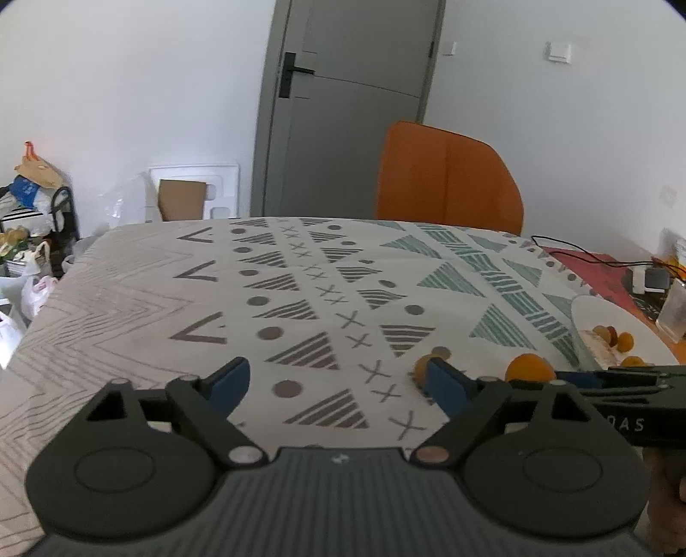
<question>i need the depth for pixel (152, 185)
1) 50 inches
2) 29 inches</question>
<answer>1</answer>
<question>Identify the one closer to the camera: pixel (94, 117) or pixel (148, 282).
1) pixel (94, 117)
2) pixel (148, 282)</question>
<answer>2</answer>
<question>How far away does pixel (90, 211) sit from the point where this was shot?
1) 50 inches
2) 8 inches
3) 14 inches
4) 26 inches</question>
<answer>1</answer>
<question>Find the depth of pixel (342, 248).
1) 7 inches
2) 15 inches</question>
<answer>2</answer>
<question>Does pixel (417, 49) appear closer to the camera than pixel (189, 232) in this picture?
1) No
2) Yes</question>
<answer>1</answer>
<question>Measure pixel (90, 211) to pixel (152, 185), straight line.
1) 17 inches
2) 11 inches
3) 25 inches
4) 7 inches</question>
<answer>1</answer>
